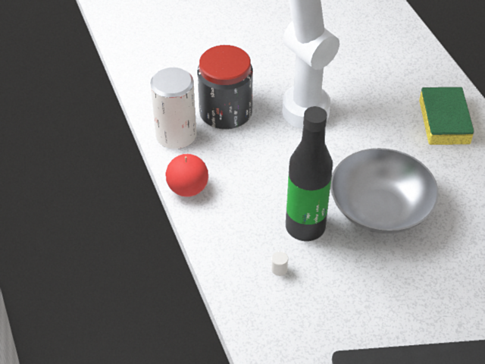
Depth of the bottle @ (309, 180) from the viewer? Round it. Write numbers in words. One hundred twenty-one centimetres.
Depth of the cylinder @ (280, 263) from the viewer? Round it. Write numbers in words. One hundred twenty-five centimetres.
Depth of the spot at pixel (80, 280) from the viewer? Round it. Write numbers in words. Two hundred forty centimetres.
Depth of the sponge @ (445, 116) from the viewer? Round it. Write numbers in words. One hundred forty-four centimetres.
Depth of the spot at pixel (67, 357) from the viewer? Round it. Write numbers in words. Two hundred twenty-five centimetres.
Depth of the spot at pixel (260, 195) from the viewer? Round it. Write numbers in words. One hundred thirty-seven centimetres.
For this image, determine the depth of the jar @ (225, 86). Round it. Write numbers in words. One hundred thirty-nine centimetres.
